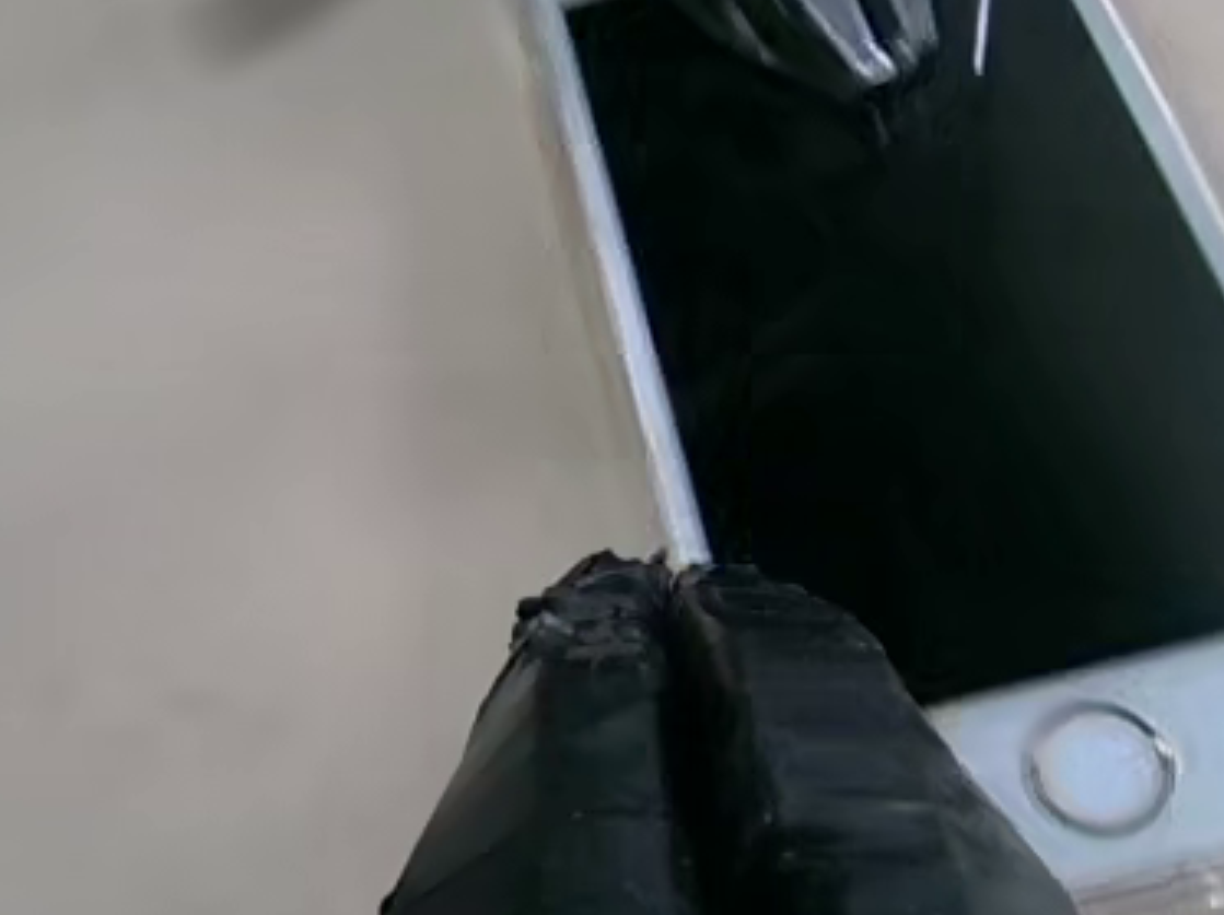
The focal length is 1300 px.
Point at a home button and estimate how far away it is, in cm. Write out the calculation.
Pixel: (1104, 769)
Opposite edges: (1028, 770), (1169, 770)
Apparent size = 1169 - 1028 = 141 px
Actual size ≈ 1.1 cm
Depth = focal length * actual size / apparent size = 1300 * 1.1 / 141 = 10.1 cm
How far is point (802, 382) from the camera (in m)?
0.123
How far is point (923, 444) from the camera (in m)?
0.118
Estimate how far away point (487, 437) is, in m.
0.130
